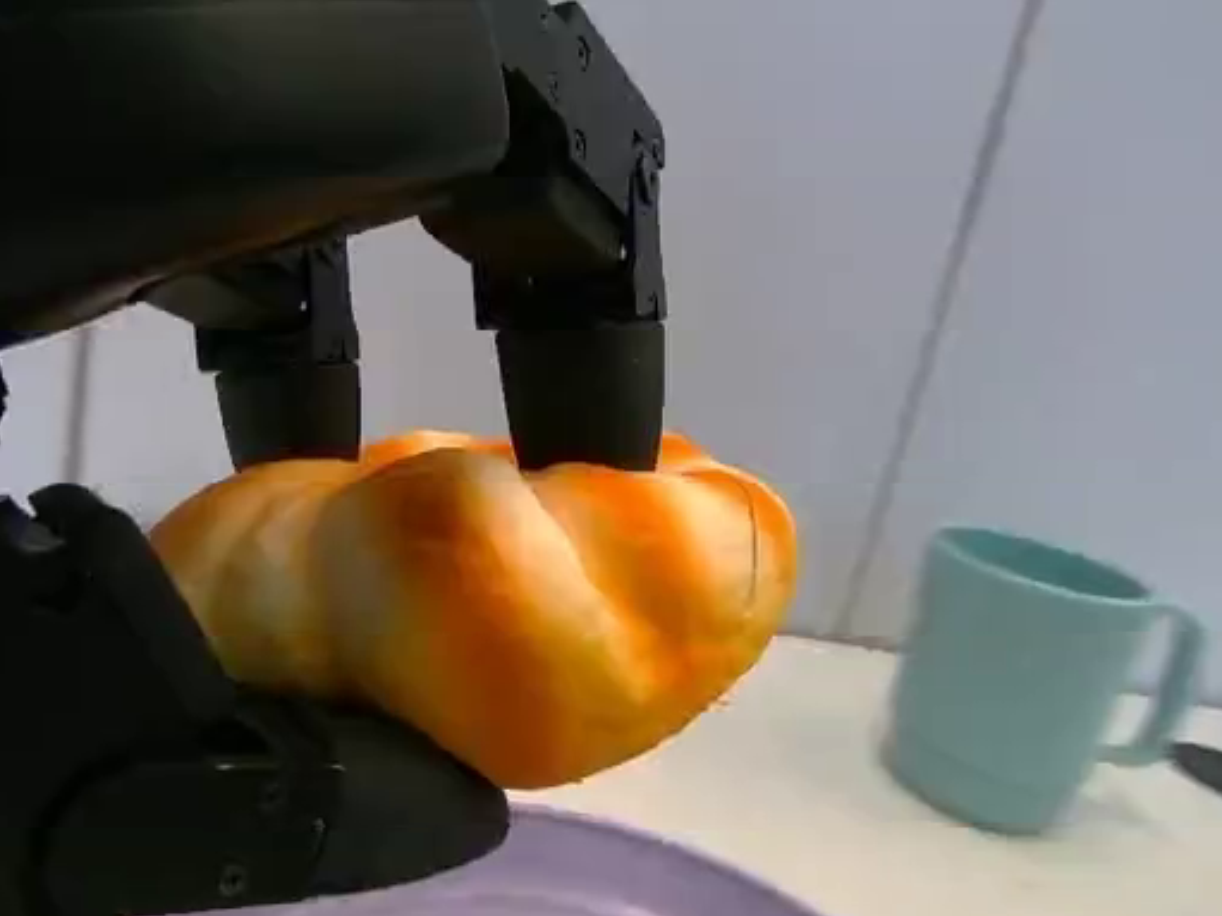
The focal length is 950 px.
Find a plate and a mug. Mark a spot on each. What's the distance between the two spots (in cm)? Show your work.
Plate: at (587, 898), depth: about 23.2 cm
Mug: at (1027, 627), depth: about 28.9 cm
Difference across the image: about 15.0 cm
Depth difference = 28.9 - 23.2 = 5.7 cm
Straight-line distance = sqrt(difference across the image^2 + depth difference^2) = sqrt(15.0^2 + 5.7^2) = 16.0 cm
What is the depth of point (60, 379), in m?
0.42
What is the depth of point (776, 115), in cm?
37.5
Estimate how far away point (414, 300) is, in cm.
40.6
